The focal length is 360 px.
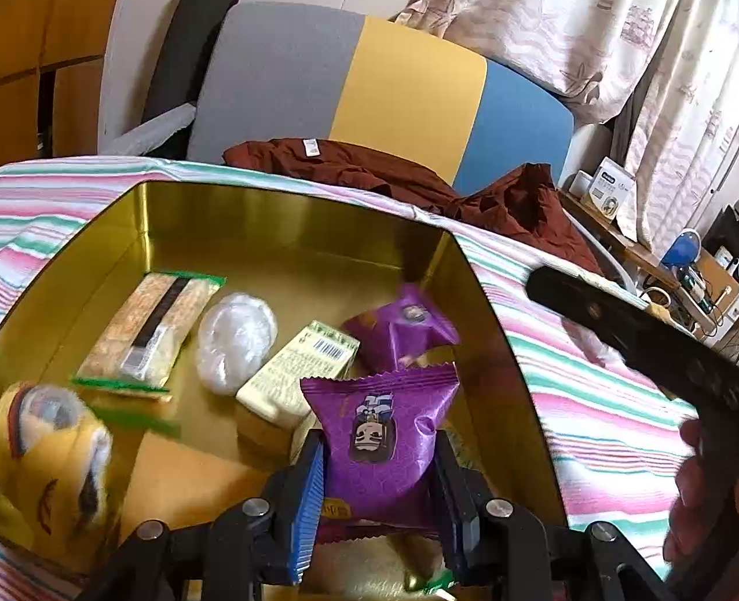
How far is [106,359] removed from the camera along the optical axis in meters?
0.141

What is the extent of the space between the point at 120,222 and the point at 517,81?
1104 millimetres

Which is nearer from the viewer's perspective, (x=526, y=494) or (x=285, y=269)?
(x=526, y=494)

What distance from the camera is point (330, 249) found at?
11.98 inches

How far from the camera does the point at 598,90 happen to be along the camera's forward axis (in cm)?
85.2

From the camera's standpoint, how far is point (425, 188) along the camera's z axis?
91.2 cm

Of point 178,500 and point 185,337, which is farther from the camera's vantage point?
point 185,337

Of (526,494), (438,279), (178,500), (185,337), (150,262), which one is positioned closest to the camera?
(178,500)

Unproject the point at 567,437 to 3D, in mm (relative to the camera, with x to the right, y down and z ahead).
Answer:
(149, 98, 222)

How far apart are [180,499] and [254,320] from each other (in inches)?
3.89

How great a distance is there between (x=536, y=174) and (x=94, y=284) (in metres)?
0.921

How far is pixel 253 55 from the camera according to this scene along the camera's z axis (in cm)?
73.6

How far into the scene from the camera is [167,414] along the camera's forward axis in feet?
0.502

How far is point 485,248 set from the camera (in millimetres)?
443

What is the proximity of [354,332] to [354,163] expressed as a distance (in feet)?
2.417

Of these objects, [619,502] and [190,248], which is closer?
[619,502]

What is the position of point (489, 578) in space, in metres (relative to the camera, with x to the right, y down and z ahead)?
(0.025, 0.057, 0.054)

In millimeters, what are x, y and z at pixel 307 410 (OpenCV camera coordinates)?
(-26, 45, 142)

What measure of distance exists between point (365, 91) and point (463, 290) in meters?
0.793

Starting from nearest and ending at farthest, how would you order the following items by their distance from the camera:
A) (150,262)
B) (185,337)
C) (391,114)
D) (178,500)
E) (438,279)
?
(178,500) < (185,337) < (150,262) < (438,279) < (391,114)

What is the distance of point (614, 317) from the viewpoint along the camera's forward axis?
10.5 centimetres

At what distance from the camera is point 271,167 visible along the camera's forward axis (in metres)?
0.764

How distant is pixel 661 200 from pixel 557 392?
1.617m
